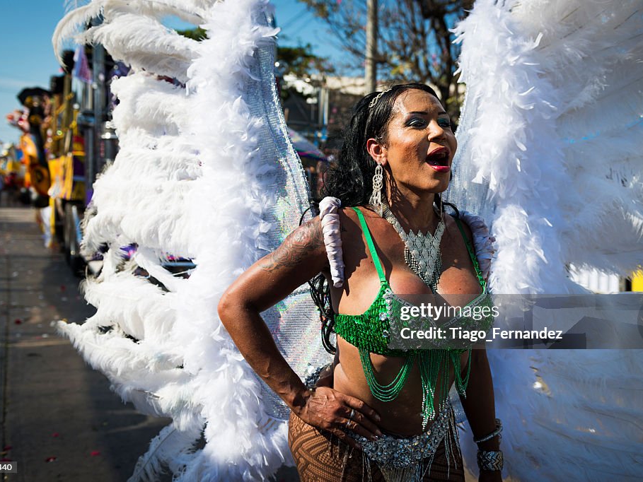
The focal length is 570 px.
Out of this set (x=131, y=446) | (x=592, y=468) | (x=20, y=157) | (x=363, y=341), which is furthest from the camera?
(x=20, y=157)

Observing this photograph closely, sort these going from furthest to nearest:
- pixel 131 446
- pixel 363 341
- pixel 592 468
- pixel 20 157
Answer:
pixel 20 157
pixel 131 446
pixel 592 468
pixel 363 341

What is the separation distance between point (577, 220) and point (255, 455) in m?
1.38

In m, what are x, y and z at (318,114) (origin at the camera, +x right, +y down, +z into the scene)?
(-0.05, -2.30, 10.32)

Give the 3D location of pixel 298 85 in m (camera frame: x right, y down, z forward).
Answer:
(-0.48, -3.33, 12.16)

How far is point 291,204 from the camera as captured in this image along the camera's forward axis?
2.07 meters

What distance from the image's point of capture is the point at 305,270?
1.53 m

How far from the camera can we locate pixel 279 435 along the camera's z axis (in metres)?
2.01

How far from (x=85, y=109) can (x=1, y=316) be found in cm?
286

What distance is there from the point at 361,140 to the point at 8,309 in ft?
20.4

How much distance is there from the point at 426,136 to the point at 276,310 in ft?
3.01

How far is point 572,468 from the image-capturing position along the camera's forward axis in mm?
1918

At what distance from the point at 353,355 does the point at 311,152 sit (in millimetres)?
5031

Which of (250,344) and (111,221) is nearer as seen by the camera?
(250,344)

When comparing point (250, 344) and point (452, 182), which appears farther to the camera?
point (452, 182)

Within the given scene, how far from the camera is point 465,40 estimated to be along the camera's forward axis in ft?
6.86

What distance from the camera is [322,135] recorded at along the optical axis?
988 centimetres

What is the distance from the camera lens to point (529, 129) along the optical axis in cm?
195

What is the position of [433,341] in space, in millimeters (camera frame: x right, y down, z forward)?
(297, 266, 1505)

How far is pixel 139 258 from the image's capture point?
7.24ft

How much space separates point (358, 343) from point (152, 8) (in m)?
1.49

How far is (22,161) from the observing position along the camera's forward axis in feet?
44.1

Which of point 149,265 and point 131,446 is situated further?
point 131,446
